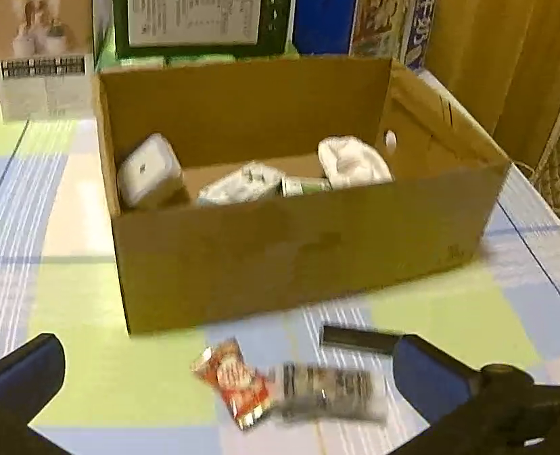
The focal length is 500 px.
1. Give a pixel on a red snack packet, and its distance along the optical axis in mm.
x=234, y=382, 350mm
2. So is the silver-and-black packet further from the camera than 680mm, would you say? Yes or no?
No
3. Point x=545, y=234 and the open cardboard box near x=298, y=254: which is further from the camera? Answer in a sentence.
The farther one is point x=545, y=234.
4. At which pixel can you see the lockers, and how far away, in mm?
I don't see any lockers in this image.
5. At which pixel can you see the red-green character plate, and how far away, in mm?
No red-green character plate in view, so I can't say.
